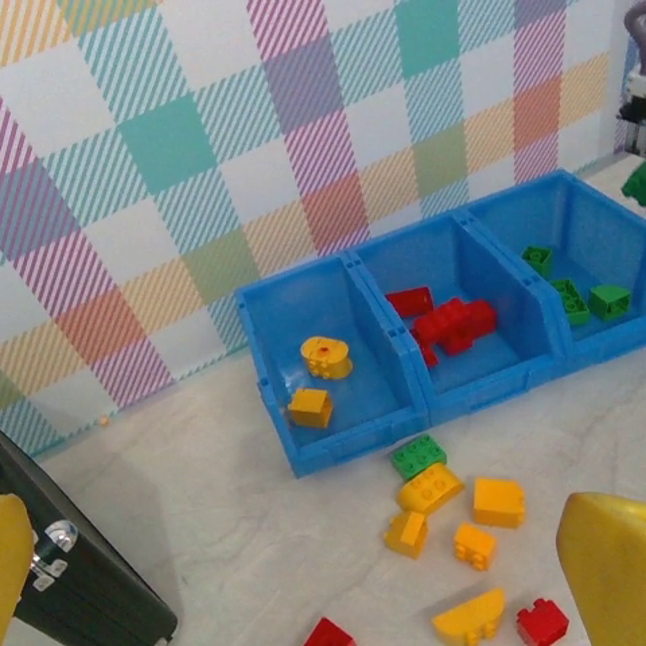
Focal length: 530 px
Sideways adjustment for the black latched case at <85, 598> in centimeters? Round it. Write numbers in words.
Answer:
left: fifteen centimetres
How far does the hand need to go straight ahead to be even with the black latched case at <85, 598> in centimeters? Round it. Write numbers in words.
Answer:
nineteen centimetres
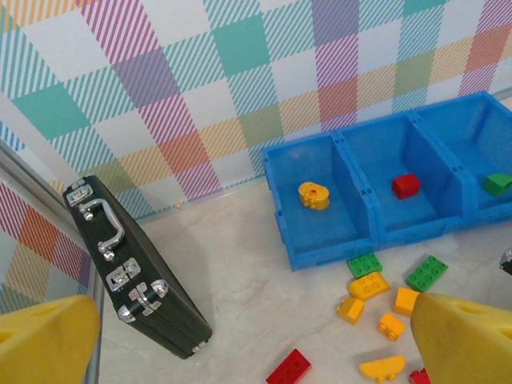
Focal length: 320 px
Sideways adjustment for the black case at <152, 302> in centimeters? Round it. Write numbers in words.
Answer:
left: twelve centimetres
How far does the hand need to go straight ahead to be even with the black case at <152, 302> in centimeters? Round it. Write numbers in words.
Answer:
twenty-one centimetres
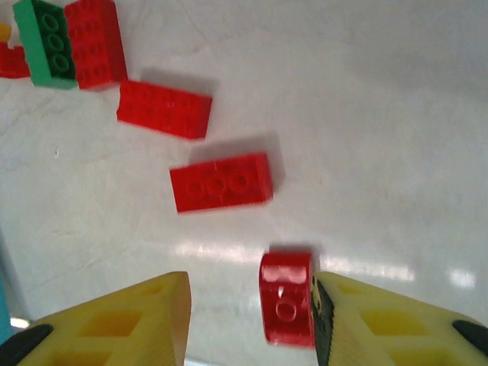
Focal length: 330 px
Sideways adjustment for the bigger red lego at <91, 17> in centimeters? Round it. Write numbers in words.
Answer:
left: eleven centimetres
How far does the hand need to go straight ahead to be even with the bigger red lego at <91, 17> in centimeters? Round it. Write numbers in words.
Answer:
nineteen centimetres
